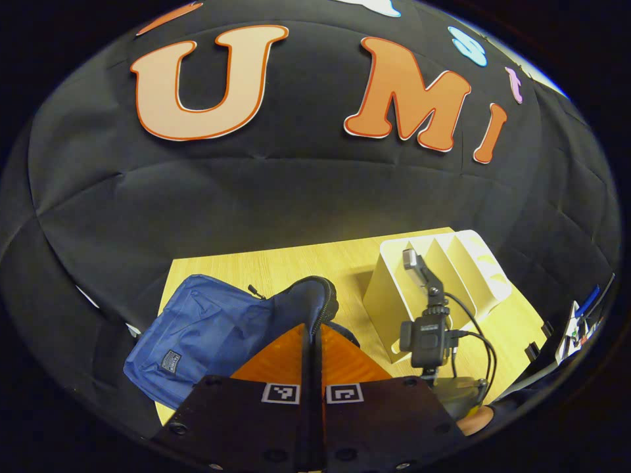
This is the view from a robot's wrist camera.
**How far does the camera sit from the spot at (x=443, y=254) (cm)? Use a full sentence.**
The distance from the camera to the spot at (x=443, y=254) is 39.8 cm.

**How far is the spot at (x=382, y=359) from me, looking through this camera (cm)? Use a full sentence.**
The spot at (x=382, y=359) has a depth from the camera of 36.2 cm.

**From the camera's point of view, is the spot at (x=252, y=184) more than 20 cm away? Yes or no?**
Yes.

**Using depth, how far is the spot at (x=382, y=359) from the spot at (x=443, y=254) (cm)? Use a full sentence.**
From the spot at (x=382, y=359) to the spot at (x=443, y=254) it is 28.9 cm.

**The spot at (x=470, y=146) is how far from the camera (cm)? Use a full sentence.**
The spot at (x=470, y=146) has a depth from the camera of 47.3 cm.

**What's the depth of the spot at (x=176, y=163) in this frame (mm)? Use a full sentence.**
The range from the camera to the spot at (x=176, y=163) is 359 mm.

